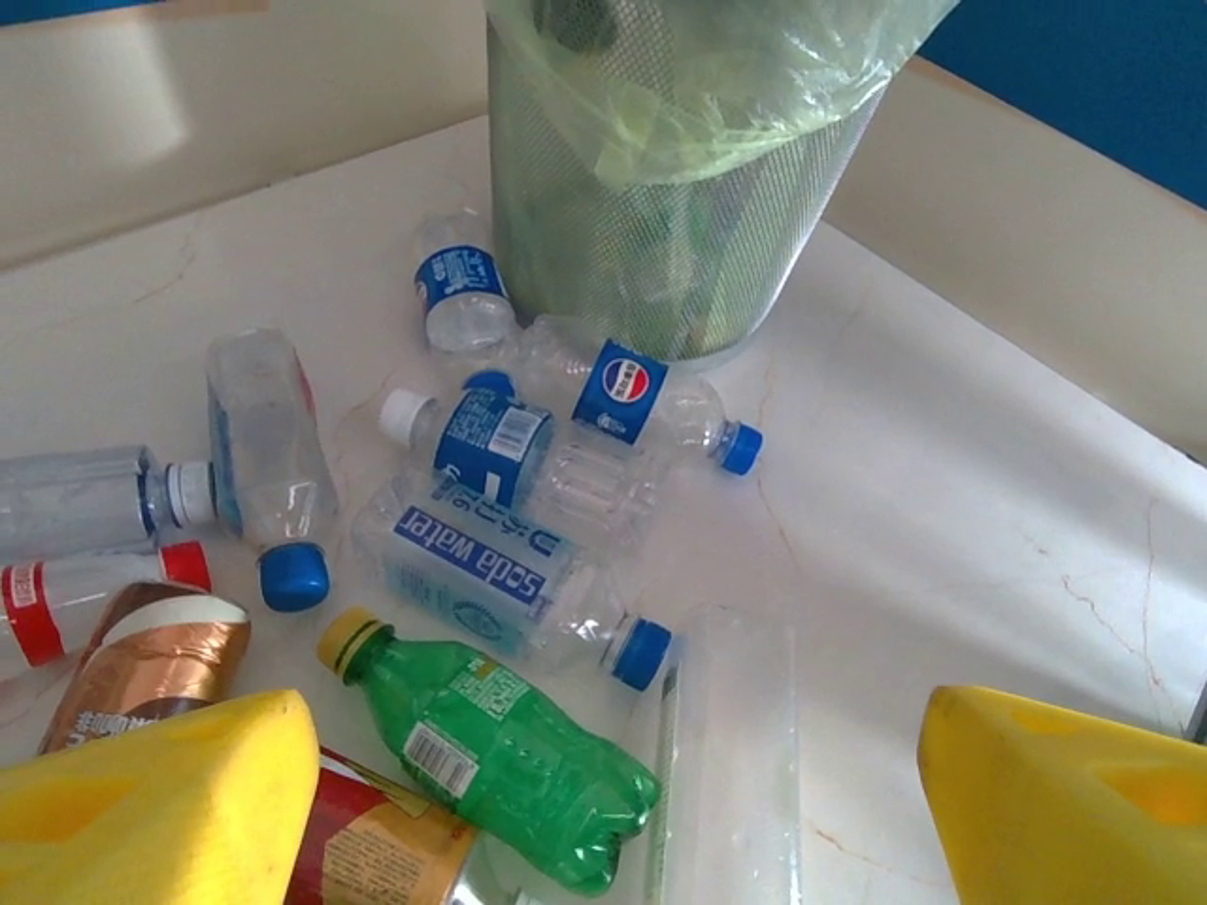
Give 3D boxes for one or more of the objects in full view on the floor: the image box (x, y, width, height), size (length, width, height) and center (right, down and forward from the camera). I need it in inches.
green plastic bottle: [319, 609, 341, 287]; [6.2, 2.1, 2.3]; [-2.3, 5.0, 12.6] in

